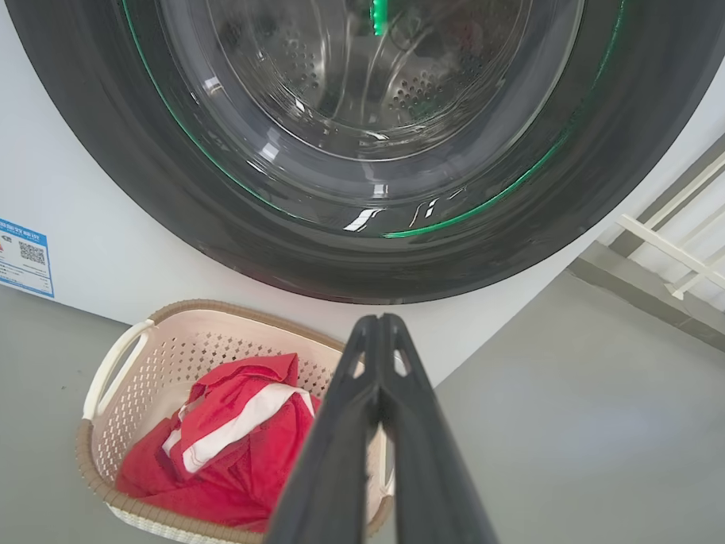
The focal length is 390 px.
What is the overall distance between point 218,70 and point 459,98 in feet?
0.723

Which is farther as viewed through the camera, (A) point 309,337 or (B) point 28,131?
(A) point 309,337

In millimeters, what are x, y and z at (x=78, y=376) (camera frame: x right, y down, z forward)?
(-337, 124, 457)

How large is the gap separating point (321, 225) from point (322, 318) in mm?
145

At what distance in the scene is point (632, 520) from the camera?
754mm

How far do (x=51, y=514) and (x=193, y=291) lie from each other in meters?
0.260

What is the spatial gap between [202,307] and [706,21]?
1.654 ft

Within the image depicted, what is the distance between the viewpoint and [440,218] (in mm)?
389

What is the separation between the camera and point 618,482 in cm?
81.4

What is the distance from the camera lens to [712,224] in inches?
51.00

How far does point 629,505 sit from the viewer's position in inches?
30.70

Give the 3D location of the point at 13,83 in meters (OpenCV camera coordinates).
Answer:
(-0.290, -0.157, 0.323)

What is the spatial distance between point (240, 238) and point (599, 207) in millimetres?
333

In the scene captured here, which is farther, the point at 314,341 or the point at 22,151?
the point at 314,341

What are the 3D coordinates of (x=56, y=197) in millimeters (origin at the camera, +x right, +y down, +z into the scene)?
(-304, -74, 390)

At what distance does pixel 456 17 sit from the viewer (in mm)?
333

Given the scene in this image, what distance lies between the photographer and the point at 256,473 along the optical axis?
1.310 feet

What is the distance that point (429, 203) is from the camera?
0.394 m

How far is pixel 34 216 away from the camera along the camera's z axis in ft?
1.330

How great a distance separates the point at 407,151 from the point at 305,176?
10.7 cm
